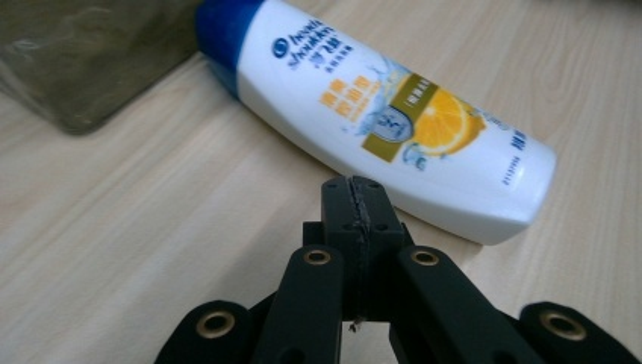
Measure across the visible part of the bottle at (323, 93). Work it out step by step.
Real size ≈ 16.8 cm
Edges: (196, 22), (536, 212)
Size in the image = √((536 - 196)² + (212 - 22)²) = 389 px
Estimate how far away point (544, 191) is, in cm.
12.7
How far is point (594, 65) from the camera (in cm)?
23.6
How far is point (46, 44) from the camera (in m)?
0.11
